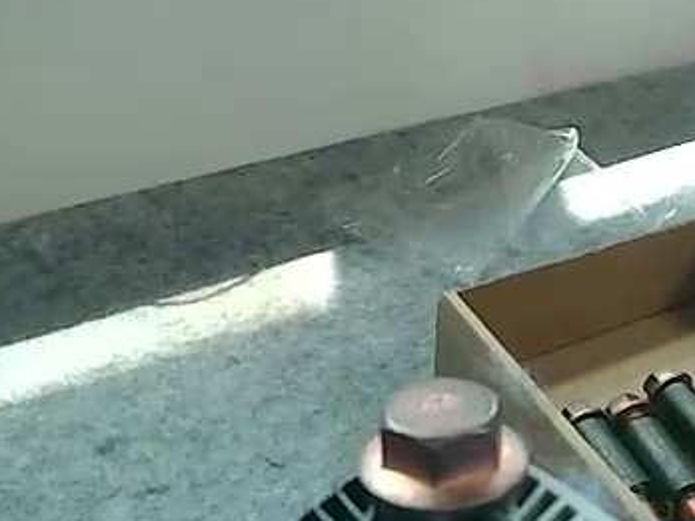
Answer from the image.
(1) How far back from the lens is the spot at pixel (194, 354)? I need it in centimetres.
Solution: 38.8 centimetres
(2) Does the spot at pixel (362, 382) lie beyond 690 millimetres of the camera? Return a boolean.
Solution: False
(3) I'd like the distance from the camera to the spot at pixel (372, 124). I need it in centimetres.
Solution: 55.3 centimetres
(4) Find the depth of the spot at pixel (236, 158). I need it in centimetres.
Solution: 52.1 centimetres
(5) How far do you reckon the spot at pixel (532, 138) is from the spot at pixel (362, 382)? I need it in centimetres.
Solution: 19.7 centimetres
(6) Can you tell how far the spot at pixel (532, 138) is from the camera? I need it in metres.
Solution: 0.495 metres
